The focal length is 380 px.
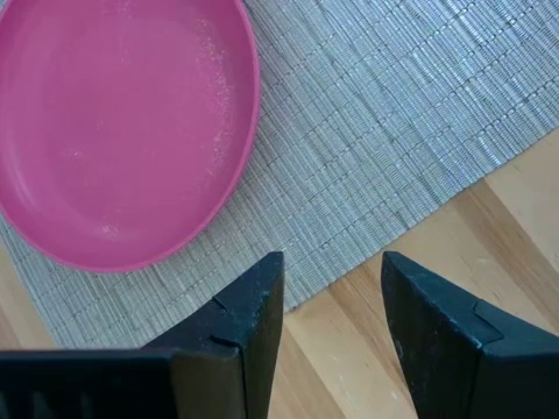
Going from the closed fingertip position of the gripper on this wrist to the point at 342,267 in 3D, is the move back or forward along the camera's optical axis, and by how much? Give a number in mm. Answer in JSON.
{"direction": "forward", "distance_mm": 94}

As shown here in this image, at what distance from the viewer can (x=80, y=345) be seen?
0.857 feet

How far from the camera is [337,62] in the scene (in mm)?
202

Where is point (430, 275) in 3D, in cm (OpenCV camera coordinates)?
(3.6, 1.6, 8.8)

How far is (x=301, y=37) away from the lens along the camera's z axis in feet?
0.684

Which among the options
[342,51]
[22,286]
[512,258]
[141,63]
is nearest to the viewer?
[512,258]

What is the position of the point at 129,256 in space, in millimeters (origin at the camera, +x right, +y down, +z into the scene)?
(-86, 27, 226)

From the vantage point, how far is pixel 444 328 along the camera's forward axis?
0.228 ft

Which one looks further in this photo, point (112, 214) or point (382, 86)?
point (112, 214)

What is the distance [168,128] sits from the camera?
0.232 meters

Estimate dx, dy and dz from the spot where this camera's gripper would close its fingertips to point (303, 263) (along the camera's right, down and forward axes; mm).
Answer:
(-5, 12, 101)

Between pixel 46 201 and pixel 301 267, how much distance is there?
0.568 ft

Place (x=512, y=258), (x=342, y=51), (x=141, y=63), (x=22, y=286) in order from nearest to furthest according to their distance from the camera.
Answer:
1. (x=512, y=258)
2. (x=342, y=51)
3. (x=141, y=63)
4. (x=22, y=286)

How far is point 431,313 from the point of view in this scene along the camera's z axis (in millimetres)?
74

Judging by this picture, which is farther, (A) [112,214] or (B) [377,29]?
(A) [112,214]

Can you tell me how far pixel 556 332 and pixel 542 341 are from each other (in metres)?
0.146

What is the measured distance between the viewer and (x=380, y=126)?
0.638ft

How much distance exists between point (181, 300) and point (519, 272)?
187 millimetres

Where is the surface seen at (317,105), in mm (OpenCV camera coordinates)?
(21, -57, 206)

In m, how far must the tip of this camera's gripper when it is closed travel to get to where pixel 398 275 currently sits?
0.021

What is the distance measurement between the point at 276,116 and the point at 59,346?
0.703 feet

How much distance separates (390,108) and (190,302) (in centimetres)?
16.0

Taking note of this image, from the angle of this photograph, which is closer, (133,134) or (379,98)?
(379,98)

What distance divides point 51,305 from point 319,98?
0.746ft

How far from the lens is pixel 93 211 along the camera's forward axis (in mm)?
249

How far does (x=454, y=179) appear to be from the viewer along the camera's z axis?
18.3 cm

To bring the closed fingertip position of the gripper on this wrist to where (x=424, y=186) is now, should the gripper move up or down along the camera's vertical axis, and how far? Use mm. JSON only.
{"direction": "up", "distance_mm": 30}
